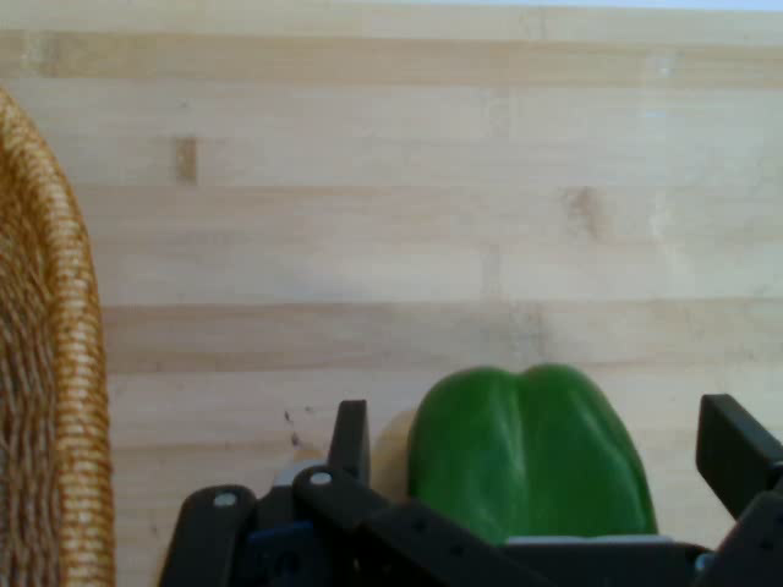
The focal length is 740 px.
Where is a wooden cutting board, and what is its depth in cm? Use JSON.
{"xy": [428, 220], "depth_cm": 28.8}
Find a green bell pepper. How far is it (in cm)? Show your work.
Pixel: (526, 459)
Edges: (408, 460), (633, 447)
Size in the image = sqrt((633 - 408)**2 + (460 - 447)**2) = 225 px
Actual size ~ 6.0 cm
Depth = focal length * actual size / size in the image = 740 * 6.0 / 225 = 19.7 cm
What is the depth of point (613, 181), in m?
0.302
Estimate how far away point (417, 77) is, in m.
0.317
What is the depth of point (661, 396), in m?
0.265
